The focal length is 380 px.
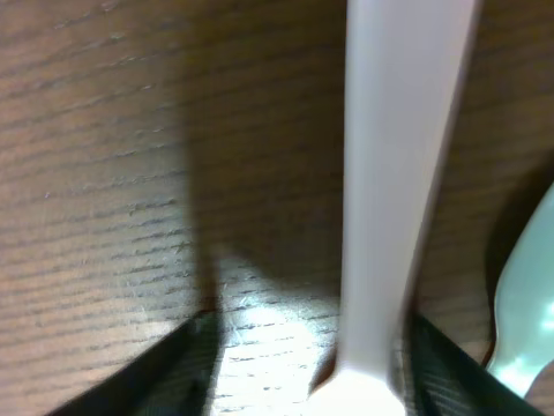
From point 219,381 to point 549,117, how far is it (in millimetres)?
103

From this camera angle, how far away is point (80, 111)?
82 mm

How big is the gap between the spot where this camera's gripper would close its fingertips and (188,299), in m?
0.03

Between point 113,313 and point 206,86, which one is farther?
point 113,313

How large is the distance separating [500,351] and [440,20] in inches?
3.11

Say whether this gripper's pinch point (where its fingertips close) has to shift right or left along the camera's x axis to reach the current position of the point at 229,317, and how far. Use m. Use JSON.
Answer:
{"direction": "left", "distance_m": 0.020}

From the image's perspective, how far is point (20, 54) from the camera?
3.13 inches

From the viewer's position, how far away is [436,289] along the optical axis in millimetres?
89

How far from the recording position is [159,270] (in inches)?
3.70

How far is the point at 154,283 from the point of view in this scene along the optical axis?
0.10 meters

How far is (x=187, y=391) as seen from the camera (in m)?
0.09

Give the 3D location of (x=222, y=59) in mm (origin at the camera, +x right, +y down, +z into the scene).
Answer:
(-11, -30, 76)

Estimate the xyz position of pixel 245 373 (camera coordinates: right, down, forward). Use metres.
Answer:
(-0.008, 0.045, 0.103)

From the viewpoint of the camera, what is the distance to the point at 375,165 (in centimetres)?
8.0

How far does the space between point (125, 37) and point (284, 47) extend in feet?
0.10

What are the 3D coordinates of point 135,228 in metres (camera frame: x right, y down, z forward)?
(-0.033, 0.005, 0.091)

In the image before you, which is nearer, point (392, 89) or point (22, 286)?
point (392, 89)

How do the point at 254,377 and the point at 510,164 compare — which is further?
the point at 254,377

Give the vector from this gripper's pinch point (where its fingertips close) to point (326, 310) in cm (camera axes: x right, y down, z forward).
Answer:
(0.5, -0.9, -0.1)

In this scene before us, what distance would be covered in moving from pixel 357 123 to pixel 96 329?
8.4 centimetres

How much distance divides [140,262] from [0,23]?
0.184 ft

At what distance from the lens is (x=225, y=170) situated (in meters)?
0.08

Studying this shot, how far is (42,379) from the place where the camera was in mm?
109

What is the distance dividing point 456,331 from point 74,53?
4.25 inches
